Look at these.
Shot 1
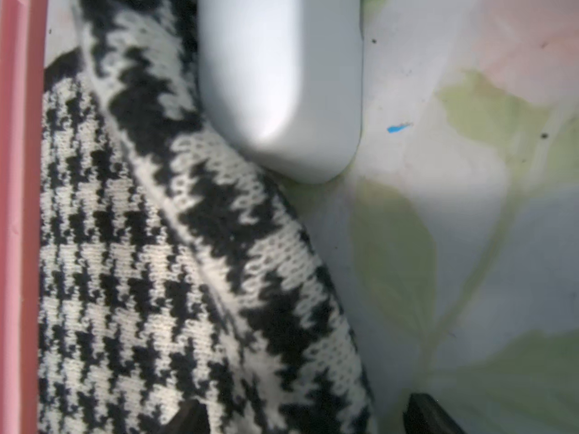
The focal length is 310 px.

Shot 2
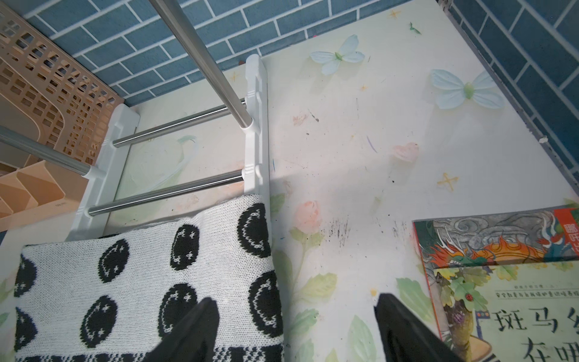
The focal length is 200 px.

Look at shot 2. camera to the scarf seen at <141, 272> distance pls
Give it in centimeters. Approx. 31.1 cm
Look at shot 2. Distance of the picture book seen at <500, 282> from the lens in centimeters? Approx. 22.3 cm
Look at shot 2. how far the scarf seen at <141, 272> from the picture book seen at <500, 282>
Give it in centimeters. Approx. 47.1 cm
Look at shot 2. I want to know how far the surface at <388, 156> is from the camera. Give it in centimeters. Approx. 31.9 cm
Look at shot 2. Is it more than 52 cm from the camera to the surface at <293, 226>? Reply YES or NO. NO
